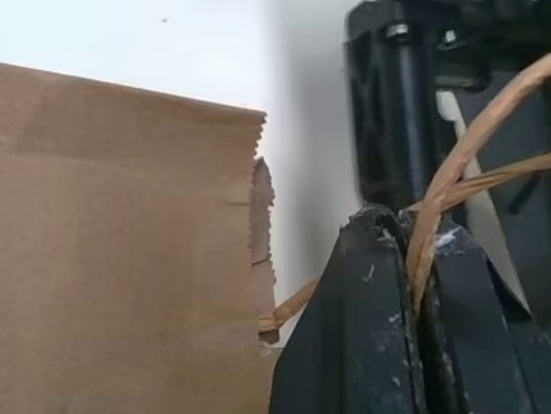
camera-nearest of the spot at pixel (519, 348) and the bag near (54, 315): spot at pixel (519, 348)
the spot at pixel (368, 312) vs the spot at pixel (227, 238) farther: spot at pixel (227, 238)
the spot at pixel (218, 348) ↔ the bag near (54, 315) distance (millimetres): 31
distance camera to the spot at pixel (218, 348) (millimetres): 115
estimated 3D distance, the spot at pixel (368, 312) to the spot at pixel (227, 238) (millimetres): 64
the spot at pixel (19, 255) to the spot at pixel (519, 348) straight line (millimetres): 93
the spot at pixel (127, 215) depth from viewpoint (millimetres): 128
the spot at pixel (19, 255) z-depth (millimetres): 120
